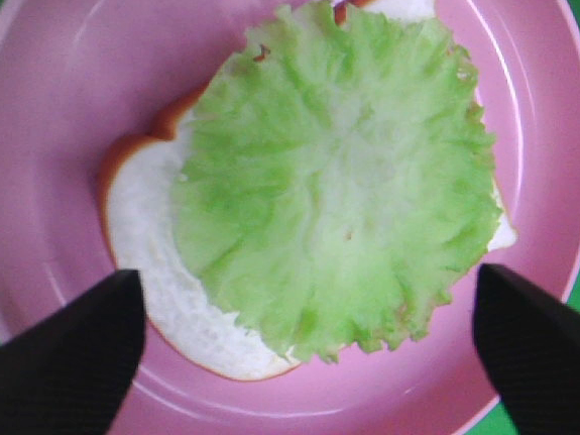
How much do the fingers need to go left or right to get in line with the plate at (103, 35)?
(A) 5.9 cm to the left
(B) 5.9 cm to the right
(A) 5.9 cm to the left
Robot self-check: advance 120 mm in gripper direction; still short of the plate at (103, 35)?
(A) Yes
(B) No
(B) No
